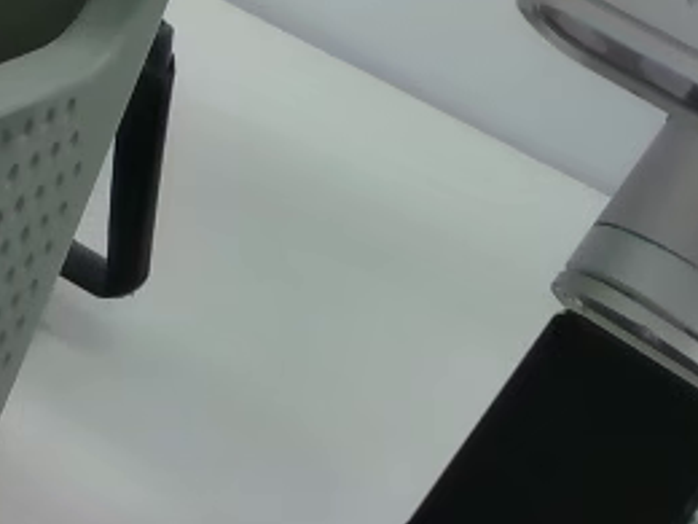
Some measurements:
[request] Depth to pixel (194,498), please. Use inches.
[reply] The depth is 18.9 in.
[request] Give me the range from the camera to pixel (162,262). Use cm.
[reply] Pixel (162,262) sits about 61.5 cm away.
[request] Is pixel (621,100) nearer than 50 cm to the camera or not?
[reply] no
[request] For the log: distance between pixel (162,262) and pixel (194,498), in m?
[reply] Approximately 0.153 m.
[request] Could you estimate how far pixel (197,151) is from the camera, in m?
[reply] Pixel (197,151) sits about 0.730 m away.
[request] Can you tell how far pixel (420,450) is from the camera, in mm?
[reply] I'd say 565 mm.
